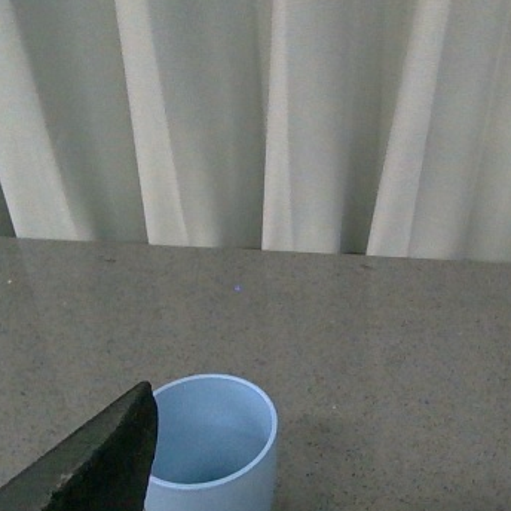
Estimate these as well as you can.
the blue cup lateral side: Left.
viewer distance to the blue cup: 28.1 centimeters.
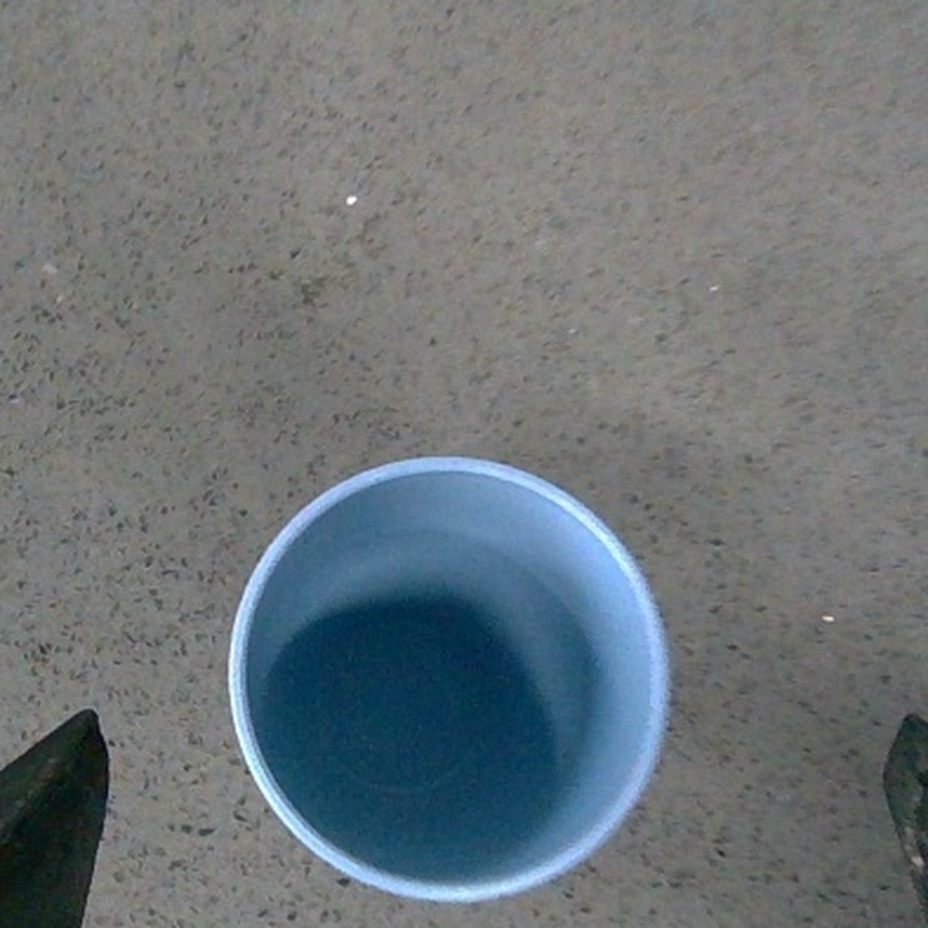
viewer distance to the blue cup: 26.9 centimeters.
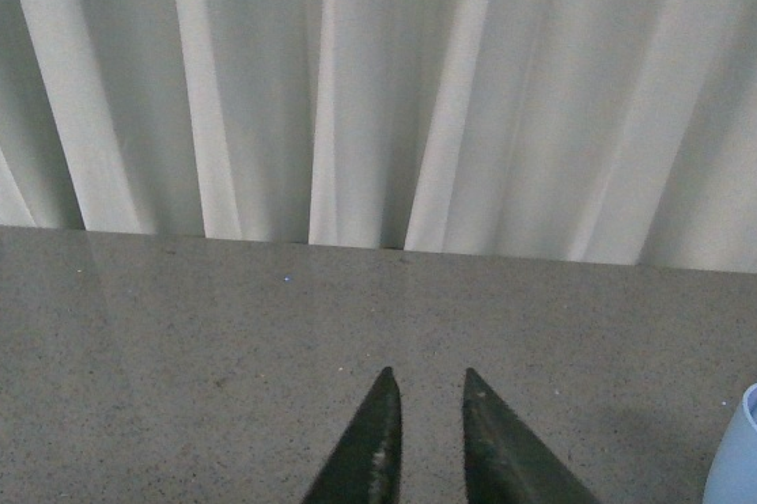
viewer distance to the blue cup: 32.1 centimeters.
